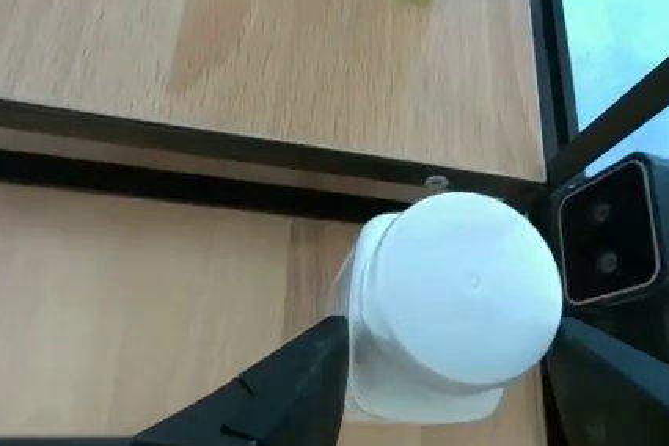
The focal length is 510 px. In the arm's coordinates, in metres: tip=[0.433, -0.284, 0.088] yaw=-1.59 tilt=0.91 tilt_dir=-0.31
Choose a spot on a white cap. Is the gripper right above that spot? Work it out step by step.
White cap: at (460, 303)
Going straight down, the gripper lands at: (446, 347)
Offset right in the picture ≈ -0.002 m
Offset up in the picture ≈ 0.005 m
Picture right, in the arm's axes = (cos(yaw), sin(yaw)) = (cos(-1.59), sin(-1.59)) = (-0.019, -1.000)
Picture up, in the arm's axes = (-sin(yaw), cos(yaw)) = (1.000, -0.019)
Move = offset right × picture right + offset up × picture up = -0.002 × (-0.019, -1.000) + 0.005 × (1.000, -0.019) = (0.005, 0.002) m
New position = tip + move = (0.433, -0.284) + (0.005, 0.002) = (0.438, -0.282) m
Length of the move = √(0.005² + 0.002²) = 0.005 m
Lined up (within 0.02 m)? 0.005 < 0.02, so yes
